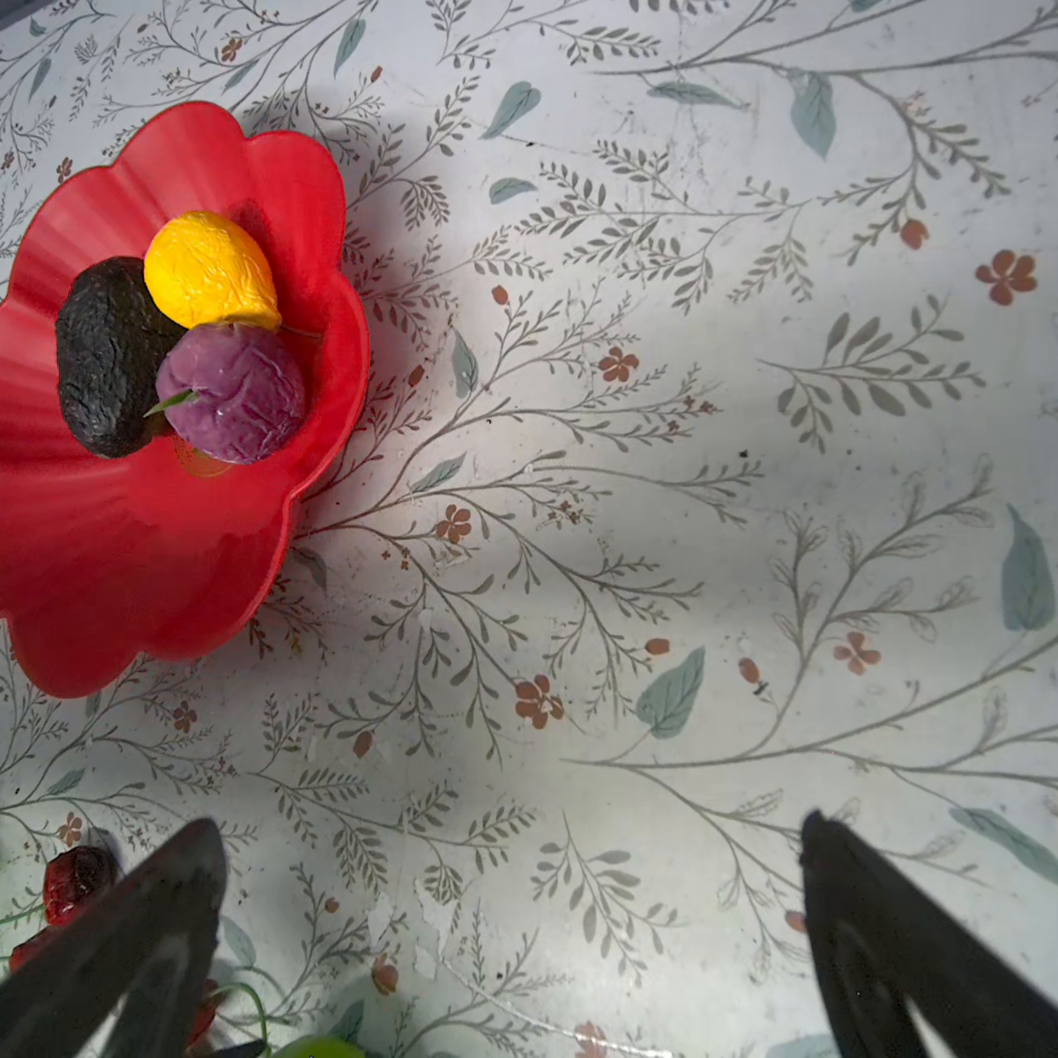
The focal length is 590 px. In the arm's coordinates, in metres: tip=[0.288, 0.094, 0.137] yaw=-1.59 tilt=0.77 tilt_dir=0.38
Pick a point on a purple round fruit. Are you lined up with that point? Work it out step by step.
Purple round fruit: at (239, 416)
Where the gripper would land if it went straight down: (639, 750)
Offset right in the image ≈ -0.150 m
Offset up in the image ≈ 0.122 m
Image right, in the arm's axes = (cos(yaw), sin(yaw)) = (cos(-1.59), sin(-1.59)) = (-0.019, -1.000)
Image up, in the arm's axes = (-sin(yaw), cos(yaw)) = (1.000, -0.019)
Move = offset right · image right + offset up · image up = -0.150 · (-0.019, -1.000) + 0.122 · (1.000, -0.019) = (0.125, 0.148) m
Goal = tip + move = (0.288, 0.094) + (0.125, 0.148) = (0.413, 0.242) m
Length of the move = √(0.125² + 0.148²) = 0.194 m
Lined up (within 0.02 m)? 0.194 ≥ 0.02, so no
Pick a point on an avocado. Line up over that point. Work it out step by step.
Avocado: at (115, 336)
Where the gripper would land if it went straight down: (639, 750)
Offset right in the image ≈ -0.223 m
Offset up in the image ≈ 0.167 m
Image right, in the arm's axes = (cos(yaw), sin(yaw)) = (cos(-1.59), sin(-1.59)) = (-0.019, -1.000)
Image up, in the arm's axes = (-sin(yaw), cos(yaw)) = (1.000, -0.019)
Move = offset right · image right + offset up · image up = -0.223 · (-0.019, -1.000) + 0.167 · (1.000, -0.019) = (0.171, 0.220) m
Goal = tip + move = (0.288, 0.094) + (0.171, 0.220) = (0.459, 0.314) m
Length of the move = √(0.171² + 0.220²) = 0.279 m
Lined up to begin with (within 0.02 m)? 0.279 ≥ 0.02, so no
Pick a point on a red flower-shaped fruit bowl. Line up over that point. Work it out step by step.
Red flower-shaped fruit bowl: at (121, 556)
Where the gripper would land if it went straight down: (639, 750)
Offset right in the image ≈ -0.257 m
Offset up in the image ≈ 0.079 m
Image right, in the arm's axes = (cos(yaw), sin(yaw)) = (cos(-1.59), sin(-1.59)) = (-0.019, -1.000)
Image up, in the arm's axes = (-sin(yaw), cos(yaw)) = (1.000, -0.019)
Move = offset right · image right + offset up · image up = -0.257 · (-0.019, -1.000) + 0.079 · (1.000, -0.019) = (0.084, 0.255) m
Goal = tip + move = (0.288, 0.094) + (0.084, 0.255) = (0.372, 0.349) m
Length of the move = √(0.084² + 0.255²) = 0.268 m
Lined up to begin with (within 0.02 m)? 0.268 ≥ 0.02, so no
